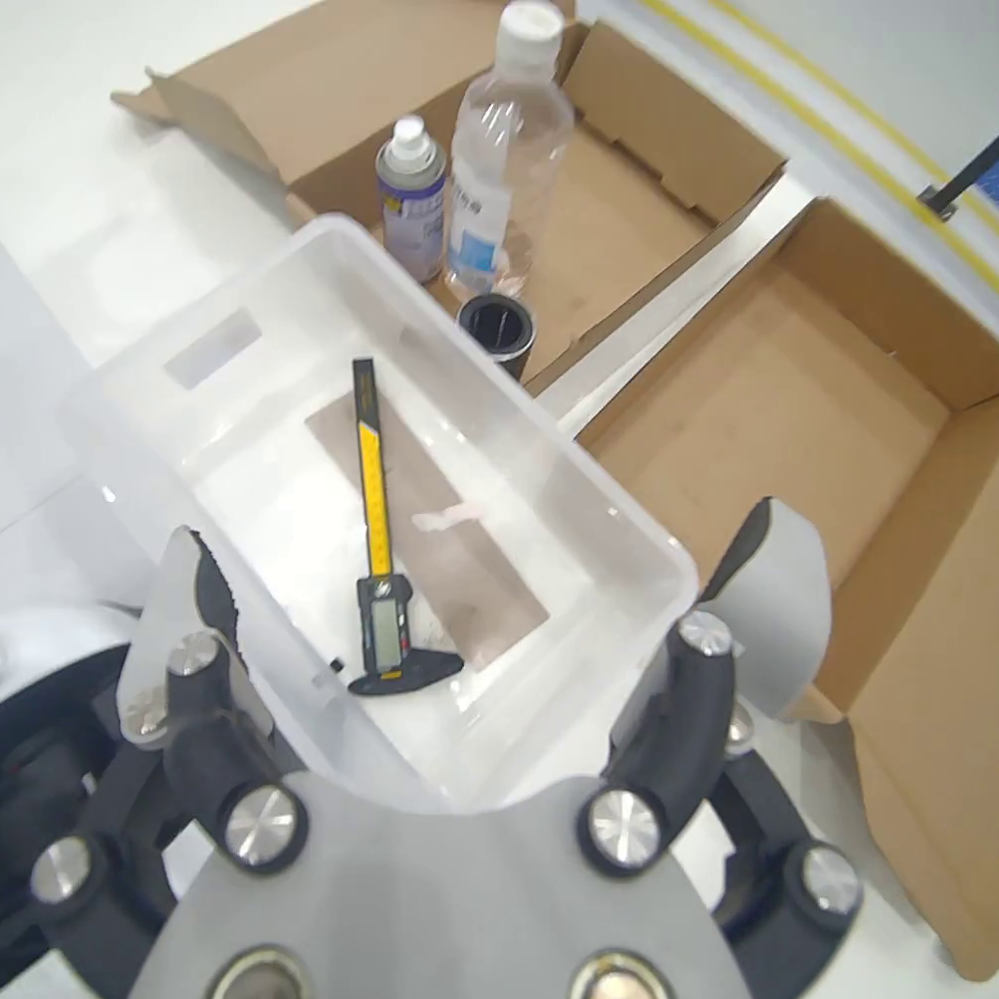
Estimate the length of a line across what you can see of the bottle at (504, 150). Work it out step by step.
Actual size ≈ 6.1 cm
Edges: (454, 135), (557, 166)
Apparent size = √((557 − 454)² + (166 − 135)²) = 108 px
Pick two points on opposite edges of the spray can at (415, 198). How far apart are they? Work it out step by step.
Actual size ≈ 4.0 cm
Edges: (381, 197), (443, 199)
Apparent size = √((443 − 381)² + (199 − 197)²) = 62 px
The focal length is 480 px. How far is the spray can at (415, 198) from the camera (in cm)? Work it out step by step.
Distance = focal length × actual size / apparent size = 480 × 4.0 / 62 = 31.0 cm
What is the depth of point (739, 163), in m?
0.37
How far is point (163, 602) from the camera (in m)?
0.09
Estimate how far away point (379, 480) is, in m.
0.33
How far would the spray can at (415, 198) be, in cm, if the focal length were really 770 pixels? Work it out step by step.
Distance = focal length × actual size / apparent size = 770 × 4.0 / 62 = 49.7 cm
